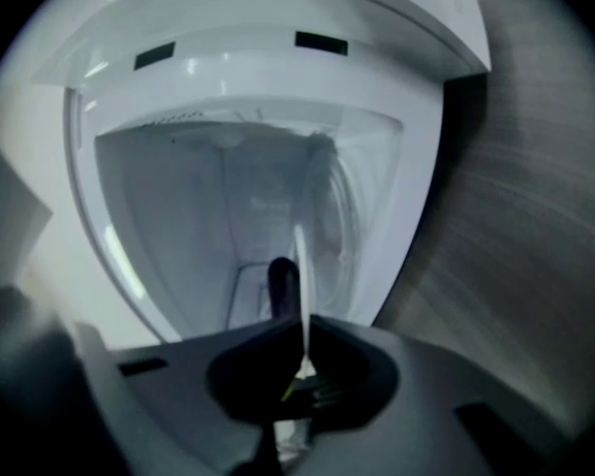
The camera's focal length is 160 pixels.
Which lies at a shorter distance from the camera: the surface at (387, 262) or the surface at (224, 302)?
The surface at (387, 262) is closer to the camera.
Which lies at a shorter distance from the camera: the surface at (336, 216) or the surface at (332, 327)?
The surface at (332, 327) is closer to the camera.
Which lies at a shorter distance from the camera: the surface at (218, 293) or the surface at (434, 158)?
The surface at (434, 158) is closer to the camera.
depth of the surface at (221, 320)
[inches]
The depth is 9.2 inches.
Can you measure the surface at (387, 262) to the surface at (224, 302), in inches?
Straight line: 10.9 inches.
Compute the norm of the vector from the surface at (434, 158) to the surface at (332, 327). [inches]
They're about 4.9 inches apart.
